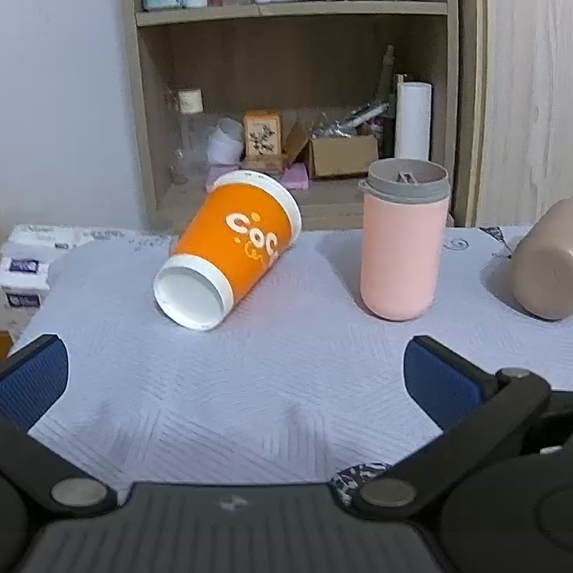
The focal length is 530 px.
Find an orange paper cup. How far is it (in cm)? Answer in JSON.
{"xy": [231, 248], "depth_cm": 39.6}
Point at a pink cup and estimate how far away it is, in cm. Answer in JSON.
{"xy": [404, 241], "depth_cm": 35.8}
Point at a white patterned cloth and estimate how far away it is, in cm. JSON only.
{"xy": [224, 396], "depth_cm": 32.9}
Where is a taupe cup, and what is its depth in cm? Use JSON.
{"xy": [559, 259], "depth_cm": 33.9}
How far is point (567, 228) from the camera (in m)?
0.357
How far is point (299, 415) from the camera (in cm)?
30.9
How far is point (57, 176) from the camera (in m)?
1.210
